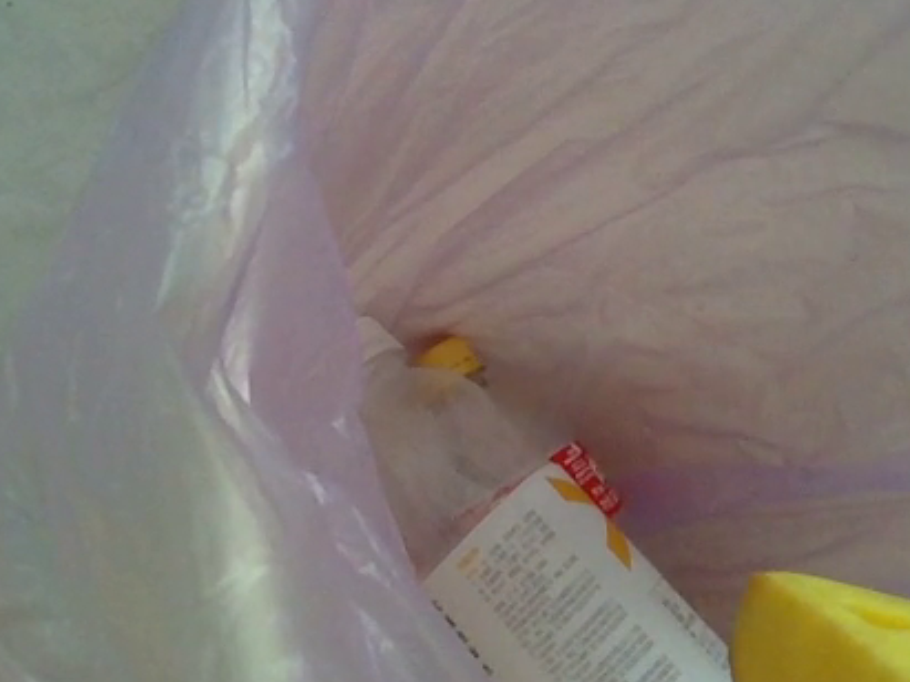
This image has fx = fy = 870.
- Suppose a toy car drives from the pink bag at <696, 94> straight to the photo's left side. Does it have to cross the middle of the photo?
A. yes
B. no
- A. yes
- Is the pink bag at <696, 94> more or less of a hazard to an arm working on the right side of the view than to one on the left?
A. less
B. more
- B. more
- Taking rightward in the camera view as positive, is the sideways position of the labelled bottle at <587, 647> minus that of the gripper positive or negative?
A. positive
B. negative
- A. positive
